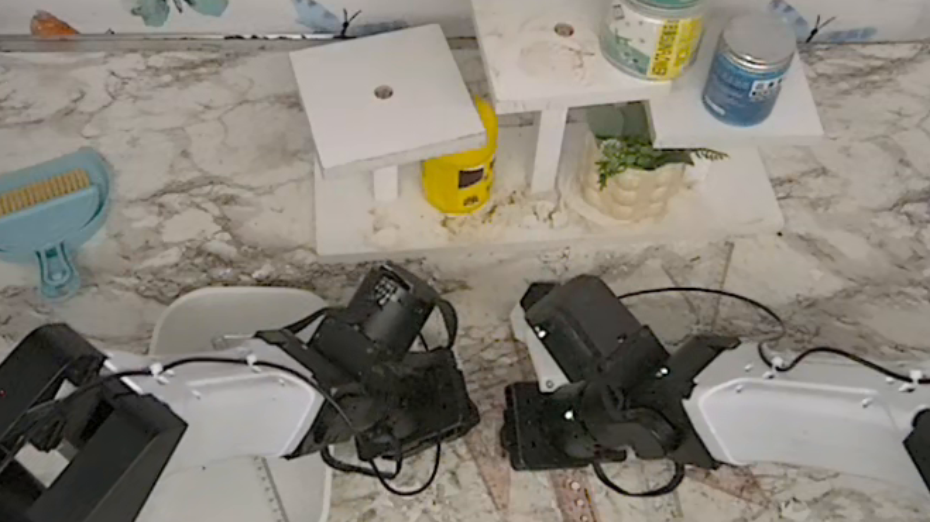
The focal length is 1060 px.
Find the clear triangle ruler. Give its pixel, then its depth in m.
(702, 282), 1.041 m
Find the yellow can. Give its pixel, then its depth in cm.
(459, 184), 102.1 cm
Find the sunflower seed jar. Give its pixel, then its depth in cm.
(655, 33), 84.5 cm
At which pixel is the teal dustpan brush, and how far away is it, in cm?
(40, 209), 107.3 cm
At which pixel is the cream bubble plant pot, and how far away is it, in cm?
(634, 181), 100.2 cm
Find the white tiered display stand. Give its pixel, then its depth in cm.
(529, 140), 103.0 cm
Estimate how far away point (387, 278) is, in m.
0.760
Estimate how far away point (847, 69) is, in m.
1.216
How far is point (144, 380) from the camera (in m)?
0.544
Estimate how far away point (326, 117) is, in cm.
95.6
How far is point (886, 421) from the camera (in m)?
0.528
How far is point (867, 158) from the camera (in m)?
1.138
